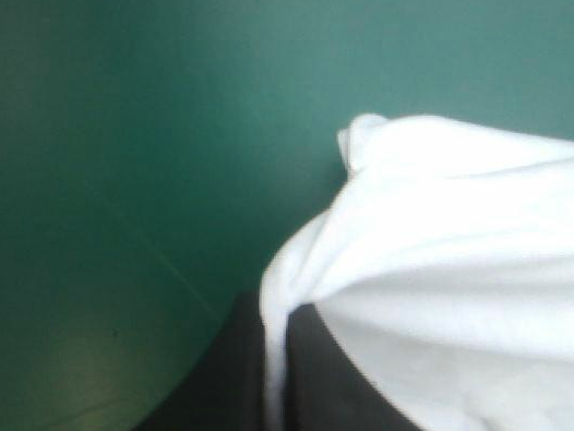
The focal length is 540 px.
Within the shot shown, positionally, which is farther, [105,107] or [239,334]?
[105,107]

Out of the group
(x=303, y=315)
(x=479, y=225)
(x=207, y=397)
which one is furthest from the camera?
(x=479, y=225)

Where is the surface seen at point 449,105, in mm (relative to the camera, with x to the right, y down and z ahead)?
(65, -45, 218)

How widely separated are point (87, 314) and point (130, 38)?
0.118 meters

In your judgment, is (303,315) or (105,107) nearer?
(303,315)

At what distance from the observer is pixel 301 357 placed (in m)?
0.089

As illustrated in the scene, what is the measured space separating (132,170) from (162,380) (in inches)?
3.42

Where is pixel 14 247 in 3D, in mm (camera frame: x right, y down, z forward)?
(-115, 13, 228)

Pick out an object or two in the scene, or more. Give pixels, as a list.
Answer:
- T-shirt (452,280)

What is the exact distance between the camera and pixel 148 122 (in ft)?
0.744

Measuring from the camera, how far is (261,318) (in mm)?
103

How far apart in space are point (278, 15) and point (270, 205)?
0.080 meters

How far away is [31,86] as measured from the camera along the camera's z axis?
231 mm

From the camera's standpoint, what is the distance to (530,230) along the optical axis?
0.182 metres

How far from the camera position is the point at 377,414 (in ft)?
0.243

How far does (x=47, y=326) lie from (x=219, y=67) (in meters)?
0.130

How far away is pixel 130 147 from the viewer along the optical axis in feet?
0.745

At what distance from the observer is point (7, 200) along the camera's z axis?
0.230 metres
